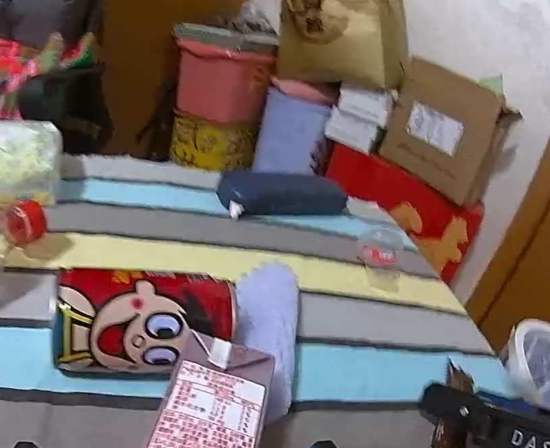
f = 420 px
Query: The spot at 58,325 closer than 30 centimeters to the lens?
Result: Yes
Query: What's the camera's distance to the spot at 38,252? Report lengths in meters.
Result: 0.251
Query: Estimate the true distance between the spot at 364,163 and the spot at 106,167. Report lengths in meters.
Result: 0.712
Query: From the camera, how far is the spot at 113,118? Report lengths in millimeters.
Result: 988
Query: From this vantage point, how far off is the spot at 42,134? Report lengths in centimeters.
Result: 31.2
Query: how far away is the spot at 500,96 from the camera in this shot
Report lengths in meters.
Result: 0.774
